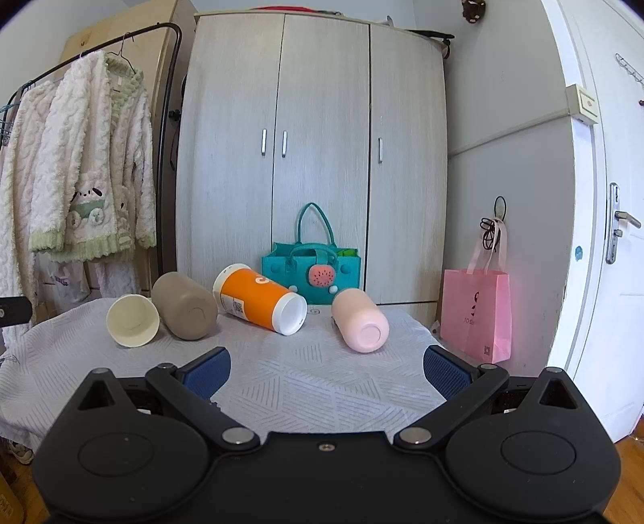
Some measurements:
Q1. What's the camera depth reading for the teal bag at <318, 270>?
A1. 33.0 in

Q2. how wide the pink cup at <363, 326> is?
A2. 2.1 in

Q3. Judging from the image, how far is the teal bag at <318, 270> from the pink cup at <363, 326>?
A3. 19.8 in

